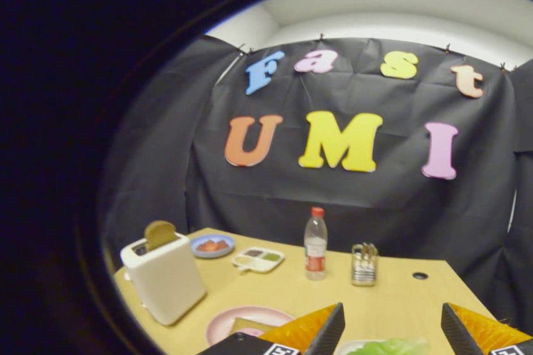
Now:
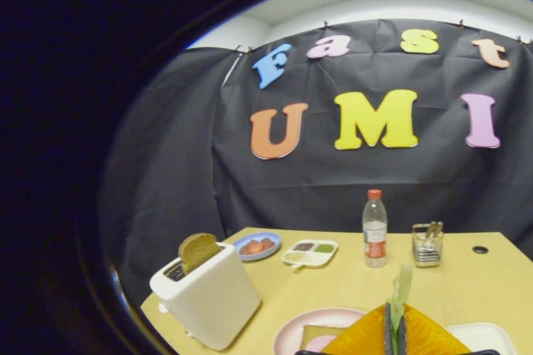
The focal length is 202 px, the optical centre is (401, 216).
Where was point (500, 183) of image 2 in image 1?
[452, 212]
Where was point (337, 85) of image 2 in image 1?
[312, 103]
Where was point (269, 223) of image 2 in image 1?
[228, 227]
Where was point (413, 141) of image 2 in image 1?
[371, 167]
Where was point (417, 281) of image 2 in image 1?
[349, 297]
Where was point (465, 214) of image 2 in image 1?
[415, 242]
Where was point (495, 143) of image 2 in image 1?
[451, 174]
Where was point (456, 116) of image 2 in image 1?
[416, 145]
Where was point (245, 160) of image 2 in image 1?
[217, 162]
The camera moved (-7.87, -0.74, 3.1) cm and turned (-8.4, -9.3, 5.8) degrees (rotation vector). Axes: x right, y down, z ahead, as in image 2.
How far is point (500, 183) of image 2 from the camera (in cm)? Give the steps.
Same point in image 1: (452, 212)
Lens distortion: too large to triangulate
Depth ≈ 83.2 cm
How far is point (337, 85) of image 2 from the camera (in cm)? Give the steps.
Same point in image 1: (312, 103)
Lens distortion: too large to triangulate
Depth ≈ 68.0 cm
